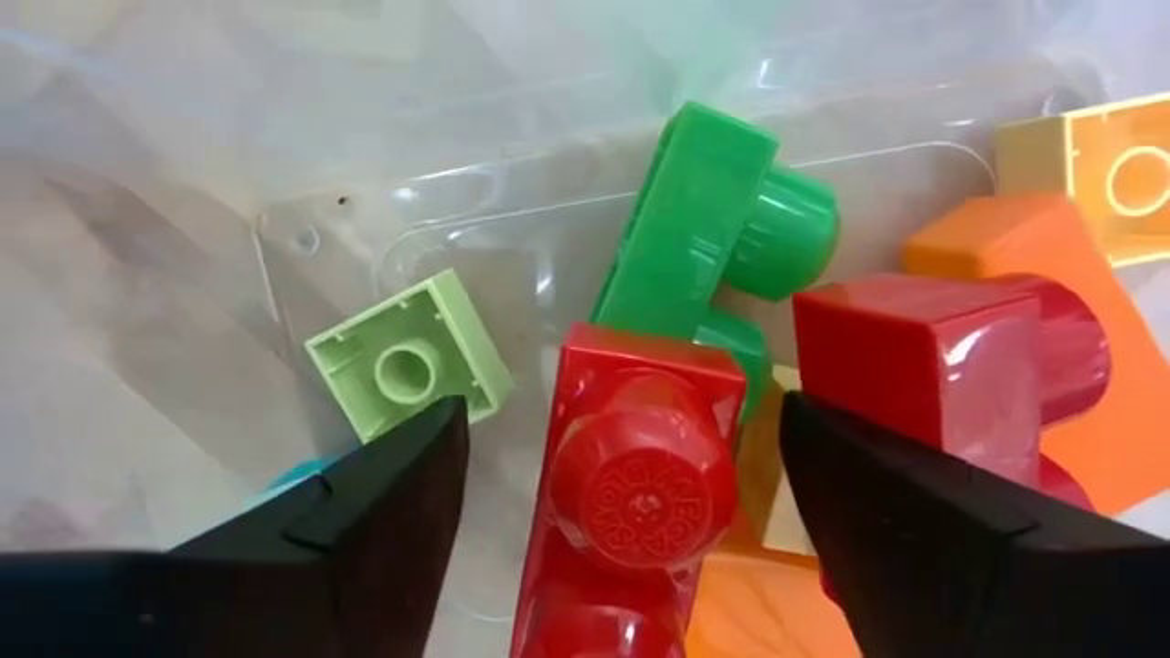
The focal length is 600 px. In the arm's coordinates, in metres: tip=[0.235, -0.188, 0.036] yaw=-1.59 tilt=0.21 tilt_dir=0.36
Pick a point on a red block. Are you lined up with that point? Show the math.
Red block: pixel (622, 494)
Going straight down, the gripper lands at: (638, 429)
Offset right in the image ≈ -0.003 m
Offset up in the image ≈ 0.002 m
Image right, in the arm's axes = (cos(yaw), sin(yaw)) = (cos(-1.59), sin(-1.59)) = (-0.019, -1.000)
Image up, in the arm's axes = (-sin(yaw), cos(yaw)) = (1.000, -0.019)
Move = offset right × image right + offset up × image up = -0.003 × (-0.019, -1.000) + 0.002 × (1.000, -0.019) = (0.002, 0.003) m
Target = tip + move = (0.235, -0.188) + (0.002, 0.003) = (0.237, -0.185) m
Length of the move = √(0.002² + 0.003²) = 0.004 m
Lined up (within 0.02 m)? 0.004 < 0.02, so yes
